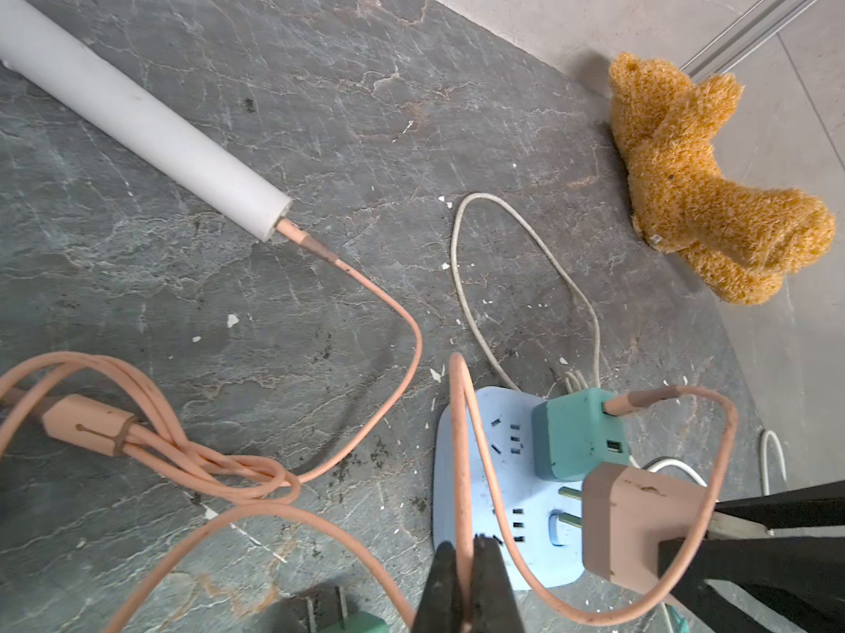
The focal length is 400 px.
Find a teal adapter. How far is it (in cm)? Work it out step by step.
Pixel: (573, 436)
Edge pixels: (533, 449), (622, 422)
Size in the image = sqrt((622 - 533)**2 + (449 - 422)**2) = 93 px
True size ~ 5.0 cm
Distance from the camera = focal length * true size / size in the image = 400 * 5.0 / 93 = 21.5 cm
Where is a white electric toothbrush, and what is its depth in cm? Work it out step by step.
Pixel: (142, 123)
Edge pixels: (97, 127), (131, 79)
Size in the image = sqrt((131 - 97)**2 + (127 - 79)**2) = 59 px
True size ~ 2.4 cm
Distance from the camera = focal length * true size / size in the image = 400 * 2.4 / 59 = 16.3 cm
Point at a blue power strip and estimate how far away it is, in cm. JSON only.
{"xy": [516, 474], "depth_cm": 21.8}
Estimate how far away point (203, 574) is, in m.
0.153
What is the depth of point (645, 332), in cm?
42.6
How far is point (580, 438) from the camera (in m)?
0.205
